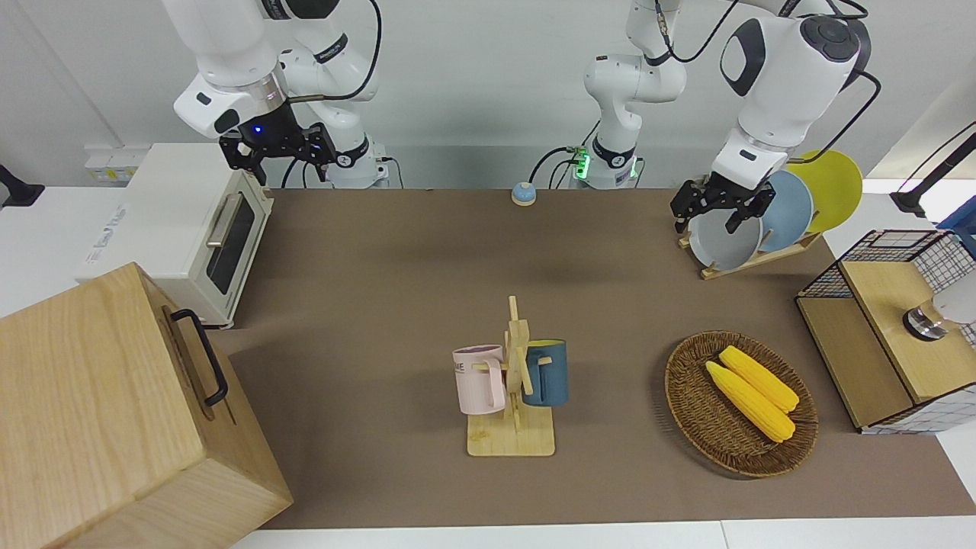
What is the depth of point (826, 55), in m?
0.531
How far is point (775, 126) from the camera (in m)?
0.605
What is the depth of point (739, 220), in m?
0.790
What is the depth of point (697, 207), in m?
0.761
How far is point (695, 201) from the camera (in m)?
0.767
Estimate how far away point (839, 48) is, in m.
0.529
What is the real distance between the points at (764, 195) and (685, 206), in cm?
12.5
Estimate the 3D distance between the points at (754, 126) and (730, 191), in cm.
10.9
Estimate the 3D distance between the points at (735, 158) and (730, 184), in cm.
7.4
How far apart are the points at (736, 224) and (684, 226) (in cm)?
9.2
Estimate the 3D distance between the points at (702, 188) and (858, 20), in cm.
28.0
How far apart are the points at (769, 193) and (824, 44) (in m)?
0.253
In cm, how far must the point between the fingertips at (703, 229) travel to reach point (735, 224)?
5.0
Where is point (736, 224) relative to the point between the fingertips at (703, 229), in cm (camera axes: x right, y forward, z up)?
4.6, -2.2, 0.7
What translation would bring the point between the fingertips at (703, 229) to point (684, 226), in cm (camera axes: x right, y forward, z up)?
-4.6, -2.9, 0.4
